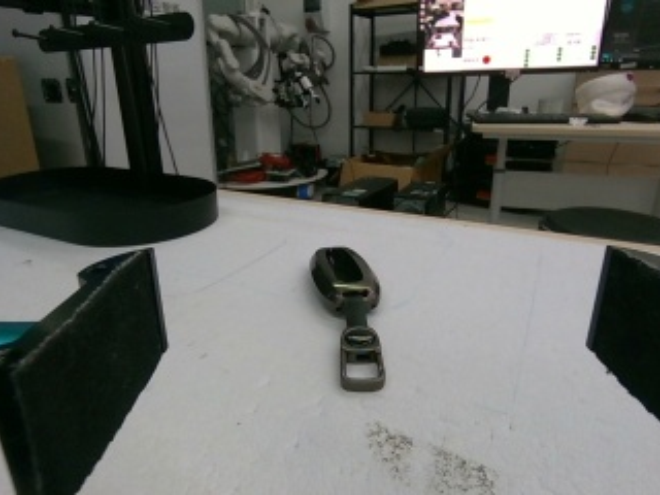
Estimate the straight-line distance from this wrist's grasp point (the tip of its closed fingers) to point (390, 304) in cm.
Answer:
17.6

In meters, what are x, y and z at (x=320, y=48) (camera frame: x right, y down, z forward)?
(-0.069, -1.472, 3.306)

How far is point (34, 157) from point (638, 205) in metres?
2.474

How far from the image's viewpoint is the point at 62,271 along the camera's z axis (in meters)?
0.340

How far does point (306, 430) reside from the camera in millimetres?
181

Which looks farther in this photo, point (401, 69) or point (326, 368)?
point (401, 69)

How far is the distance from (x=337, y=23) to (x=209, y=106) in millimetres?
1328

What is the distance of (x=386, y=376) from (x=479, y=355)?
52 mm

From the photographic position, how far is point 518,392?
20.1 cm

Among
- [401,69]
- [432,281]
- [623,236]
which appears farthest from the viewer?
[401,69]

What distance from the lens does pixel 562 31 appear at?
146.2 centimetres

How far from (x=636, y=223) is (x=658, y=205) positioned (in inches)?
28.39

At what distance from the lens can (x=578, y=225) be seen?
1.032 metres

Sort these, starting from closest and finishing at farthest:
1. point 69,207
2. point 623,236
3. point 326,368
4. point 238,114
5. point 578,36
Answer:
point 326,368 → point 69,207 → point 623,236 → point 578,36 → point 238,114

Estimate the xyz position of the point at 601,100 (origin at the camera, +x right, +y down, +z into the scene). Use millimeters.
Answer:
(898, -488, 1479)

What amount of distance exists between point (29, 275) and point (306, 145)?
3192 millimetres

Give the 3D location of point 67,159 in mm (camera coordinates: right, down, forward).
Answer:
(-1352, -451, 2284)

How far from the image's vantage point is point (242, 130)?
3.181 m

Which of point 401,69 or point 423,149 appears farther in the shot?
point 423,149

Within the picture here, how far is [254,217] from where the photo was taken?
1.523 feet

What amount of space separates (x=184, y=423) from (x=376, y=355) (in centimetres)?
9.2

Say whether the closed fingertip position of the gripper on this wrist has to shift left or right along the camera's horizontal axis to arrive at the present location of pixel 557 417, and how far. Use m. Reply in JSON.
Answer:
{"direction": "right", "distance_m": 0.087}

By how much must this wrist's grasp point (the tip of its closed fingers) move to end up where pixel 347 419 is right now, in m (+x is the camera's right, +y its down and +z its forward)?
(-0.001, 0.066, 0.075)

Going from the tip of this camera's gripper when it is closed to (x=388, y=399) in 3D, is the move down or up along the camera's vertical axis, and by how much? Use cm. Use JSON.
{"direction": "down", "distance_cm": 6.1}

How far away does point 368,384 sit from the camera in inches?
8.05

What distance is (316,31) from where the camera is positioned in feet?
10.647

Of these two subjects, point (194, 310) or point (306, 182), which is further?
point (306, 182)
